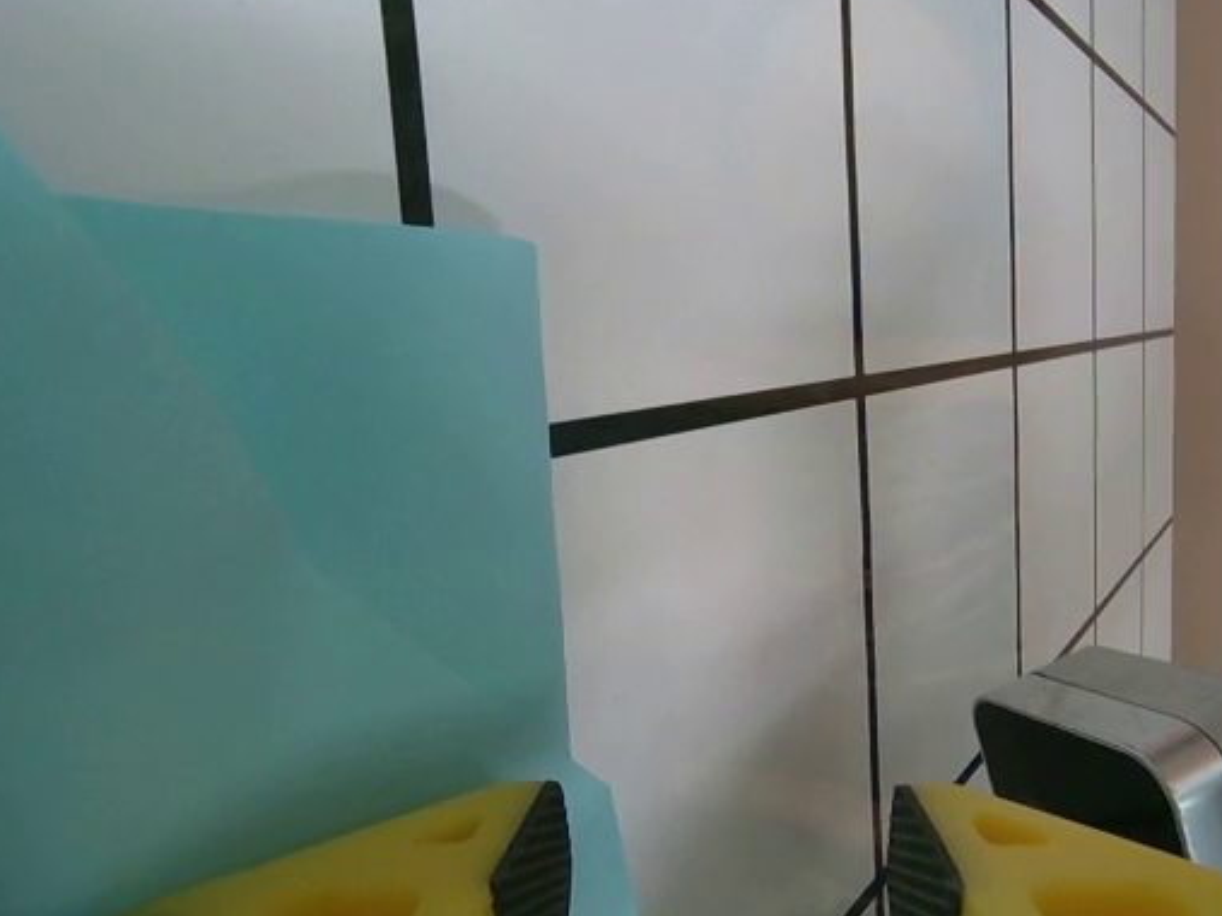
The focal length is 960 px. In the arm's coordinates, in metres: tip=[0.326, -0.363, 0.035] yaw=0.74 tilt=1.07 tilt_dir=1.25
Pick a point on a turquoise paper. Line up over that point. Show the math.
Turquoise paper: at (254, 603)
Where the gripper would land: (529, 778)
Error right in the image ≈ -0.033 m
Error up in the image ≈ 0.025 m
Image right, in the arm's axes = (cos(yaw), sin(yaw)) = (cos(0.74), sin(0.74)) = (0.738, 0.674)
Image up, in the arm's axes = (-sin(yaw), cos(yaw)) = (-0.674, 0.738)
Move = error right * image right + error up * image up = -0.033 * (0.738, 0.674) + 0.025 * (-0.674, 0.738) = (-0.041, -0.004) m
New position = tip + move = (0.326, -0.363) + (-0.041, -0.004) = (0.285, -0.367) m
Length of the move = sqrt((-0.041)^2 + (-0.004)^2) = 0.041 m
Lined up to begin with (within 0.02 m)? 0.041 >= 0.02, so no
